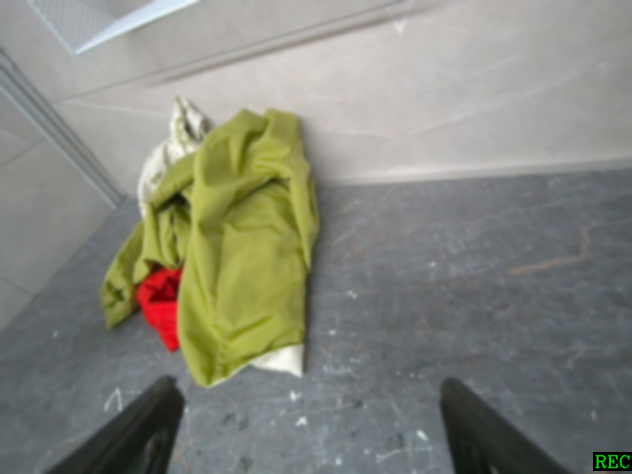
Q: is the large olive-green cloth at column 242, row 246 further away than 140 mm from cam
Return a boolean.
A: true
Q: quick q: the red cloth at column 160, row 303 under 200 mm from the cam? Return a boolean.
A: false
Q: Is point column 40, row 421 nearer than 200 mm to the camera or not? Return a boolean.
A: false
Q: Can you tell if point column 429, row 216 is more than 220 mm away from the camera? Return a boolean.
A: true
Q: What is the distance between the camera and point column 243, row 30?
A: around 388 mm
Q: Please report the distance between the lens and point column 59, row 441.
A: around 315 mm
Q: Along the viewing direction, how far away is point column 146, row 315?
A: around 346 mm
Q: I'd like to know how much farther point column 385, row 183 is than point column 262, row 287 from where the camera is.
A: around 152 mm
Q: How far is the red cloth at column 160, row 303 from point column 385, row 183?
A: around 382 mm
